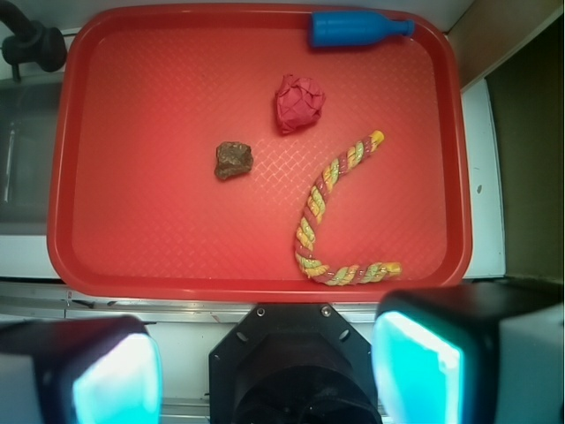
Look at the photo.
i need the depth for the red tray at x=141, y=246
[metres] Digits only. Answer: 0.285
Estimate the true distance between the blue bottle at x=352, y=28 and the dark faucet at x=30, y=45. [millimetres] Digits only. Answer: 330
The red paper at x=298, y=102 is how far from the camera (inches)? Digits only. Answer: 10.3
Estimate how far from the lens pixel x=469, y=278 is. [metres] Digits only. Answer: 0.297
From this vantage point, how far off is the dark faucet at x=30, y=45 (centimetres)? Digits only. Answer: 26.6
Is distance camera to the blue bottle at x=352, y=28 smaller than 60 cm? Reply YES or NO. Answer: YES
